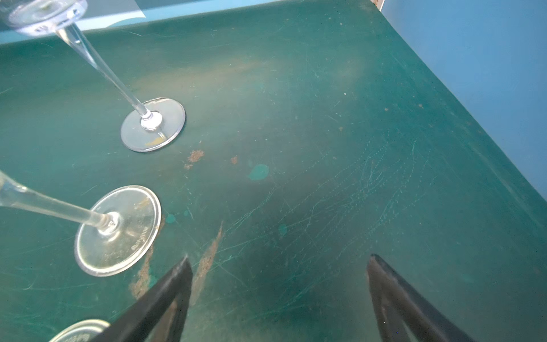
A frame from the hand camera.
State the gripper-frame displacement from the fingertips to the stem at (57, 208). (Unit: mm) Left 137 mm / up 4 mm / forward 35 mm
